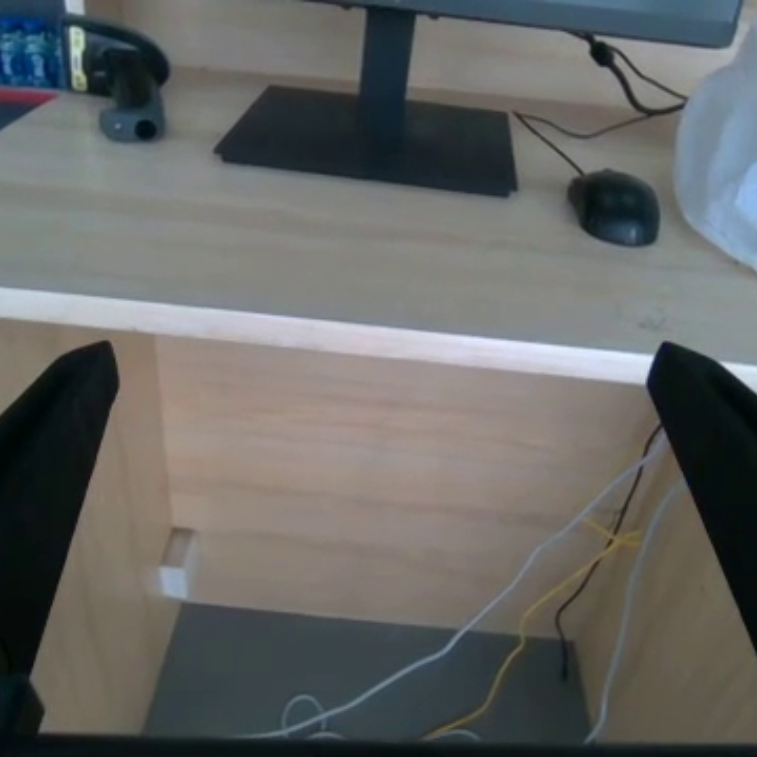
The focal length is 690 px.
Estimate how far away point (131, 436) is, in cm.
87.8
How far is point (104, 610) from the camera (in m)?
0.88
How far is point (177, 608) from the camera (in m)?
1.23
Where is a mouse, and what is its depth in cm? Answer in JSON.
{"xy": [617, 202], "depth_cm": 45.4}
